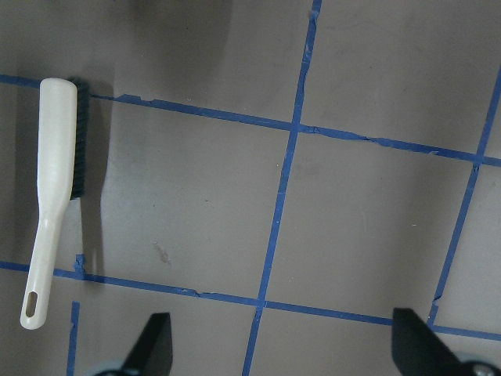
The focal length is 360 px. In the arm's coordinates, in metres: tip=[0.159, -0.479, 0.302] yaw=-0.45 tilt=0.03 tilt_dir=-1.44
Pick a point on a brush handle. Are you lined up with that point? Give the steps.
Brush handle: pixel (58, 93)
Going straight down, the gripper lands at: (258, 201)
Offset right in the picture ≈ -0.215 m
Offset up in the picture ≈ 0.132 m
Picture right, in the arm's axes = (cos(yaw), sin(yaw)) = (cos(-0.45), sin(-0.45)) = (0.900, -0.435)
Picture up, in the arm's axes = (-sin(yaw), cos(yaw)) = (0.435, 0.900)
Move = offset right · picture right + offset up · picture up = -0.215 · (0.900, -0.435) + 0.132 · (0.435, 0.900) = (-0.136, 0.212) m
Goal = tip + move = (0.159, -0.479) + (-0.136, 0.212) = (0.023, -0.267) m
Length of the move = √((-0.136)² + 0.212²) = 0.252 m
Lined up (within 0.02 m)? 0.252 ≥ 0.02, so no
